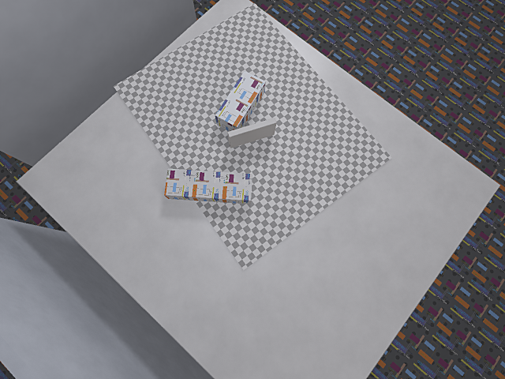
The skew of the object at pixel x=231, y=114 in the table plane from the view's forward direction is 25°.
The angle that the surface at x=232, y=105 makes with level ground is 0°.
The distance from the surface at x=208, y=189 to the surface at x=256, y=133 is 0.156 m.
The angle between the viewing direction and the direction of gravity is 14°.
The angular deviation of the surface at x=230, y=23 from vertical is 89°.
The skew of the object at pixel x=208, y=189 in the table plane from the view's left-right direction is 4°.
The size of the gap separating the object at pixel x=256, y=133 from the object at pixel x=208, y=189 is 0.067 m.
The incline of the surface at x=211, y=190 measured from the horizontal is 0°.
